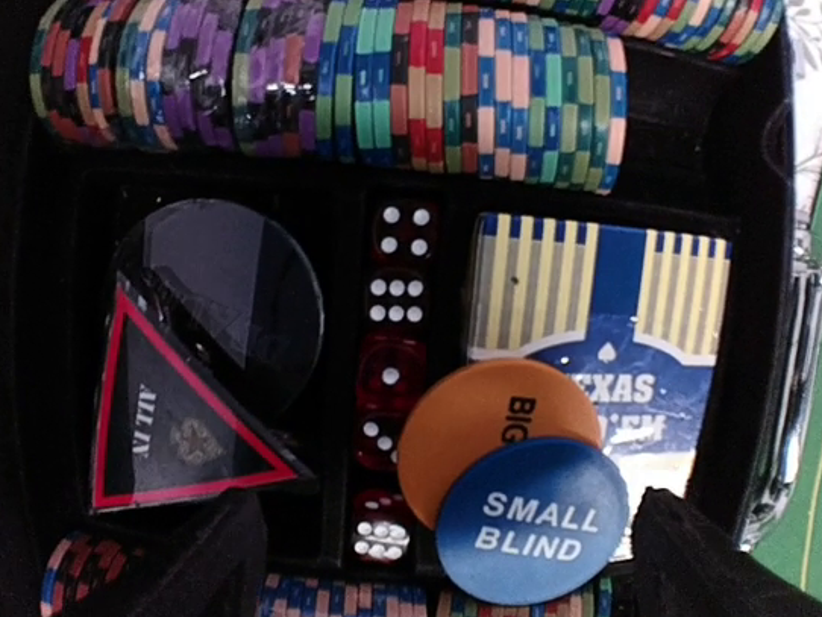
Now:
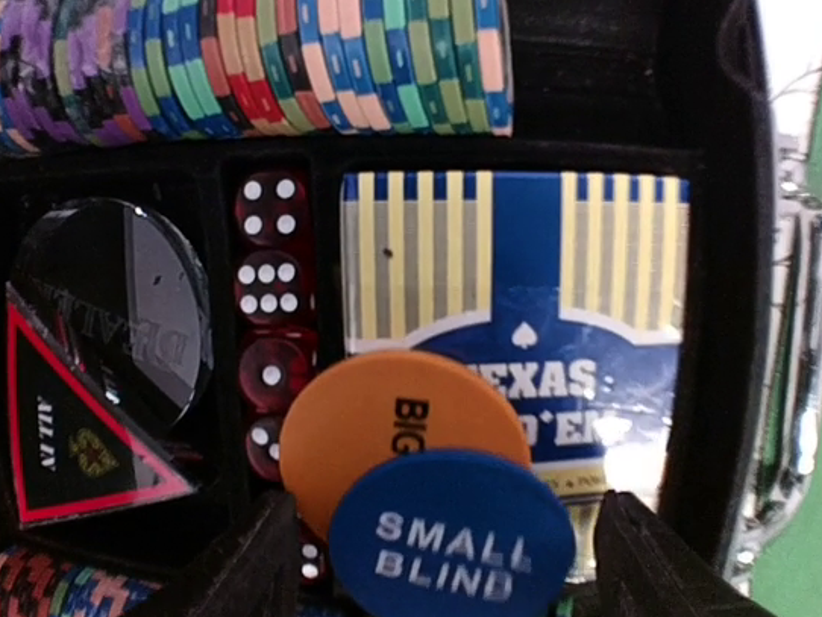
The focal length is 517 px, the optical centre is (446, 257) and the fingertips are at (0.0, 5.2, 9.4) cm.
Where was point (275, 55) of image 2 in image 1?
[455, 110]
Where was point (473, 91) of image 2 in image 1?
[598, 162]
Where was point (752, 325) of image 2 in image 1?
[771, 355]
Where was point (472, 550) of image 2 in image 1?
[556, 521]
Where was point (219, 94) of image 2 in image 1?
[395, 132]
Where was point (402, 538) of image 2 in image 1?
[503, 514]
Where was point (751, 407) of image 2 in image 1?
[766, 419]
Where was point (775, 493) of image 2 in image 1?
[766, 497]
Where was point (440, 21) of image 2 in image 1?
[586, 106]
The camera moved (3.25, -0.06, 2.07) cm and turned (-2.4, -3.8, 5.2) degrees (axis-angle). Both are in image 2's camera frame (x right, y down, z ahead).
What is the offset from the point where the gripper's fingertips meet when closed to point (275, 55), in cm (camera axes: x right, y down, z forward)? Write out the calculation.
Same point in image 1: (455, 110)
Lens distortion: too large to triangulate
Estimated depth ~ 7.5 cm
Right of the camera ~ -2.7 cm
Down from the camera ~ -3.2 cm
Offset = (right, down, depth) - fingertips = (-2.7, -3.2, 7.5) - (0.0, 5.2, 9.4) = (-2.7, -8.4, -1.9) cm
Would closing now pinch that exact spot? no
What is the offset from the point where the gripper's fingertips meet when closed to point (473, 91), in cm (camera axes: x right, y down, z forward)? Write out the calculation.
Same point in image 1: (598, 162)
Lens distortion: small
Without the rotation = (598, 162) rotated by (2.4, 3.8, -5.2) degrees = (627, 122)
Shift in x = 627 - 473 = 154 px
Pixels from centre = 627 - 446 = 181 px
Depth = (focal length * move right - pixels from centre * move ahead) / shift = (517 * 3.25 - 181 * 2.07) / 154 = (1680.25 - 374.67) / 154 = 1305.58 / 154 = 8.5 cm
Right of the camera = (x - centre x) * depth / focal length = (473 - 446) * 8.5 / 517 = 0.4 cm
Down from the camera = (y - centre y) * depth / focal length = (91 - 257) * 8.5 / 517 = -2.7 cm
Offset = (right, down, depth) - fingertips = (0.4, -2.7, 8.5) - (0.0, 5.2, 9.4) = (0.4, -7.9, -0.9) cm
Would closing now pinch that exact spot? no
